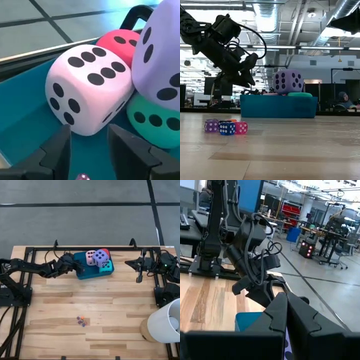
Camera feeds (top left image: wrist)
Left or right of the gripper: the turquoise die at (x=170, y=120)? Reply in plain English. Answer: Horizontally, the turquoise die at (x=170, y=120) is offset from the gripper to the right.
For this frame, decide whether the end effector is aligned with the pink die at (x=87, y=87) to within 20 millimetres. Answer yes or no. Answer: yes
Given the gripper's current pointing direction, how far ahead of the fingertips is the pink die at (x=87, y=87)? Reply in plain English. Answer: Along where the gripper points, the separation between its tips and the pink die at (x=87, y=87) is 6.4 centimetres.
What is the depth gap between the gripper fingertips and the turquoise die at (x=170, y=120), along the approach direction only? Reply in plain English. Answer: Projected onto the approach axis, the distance from the fingertips to the turquoise die at (x=170, y=120) comes to 8.4 centimetres.
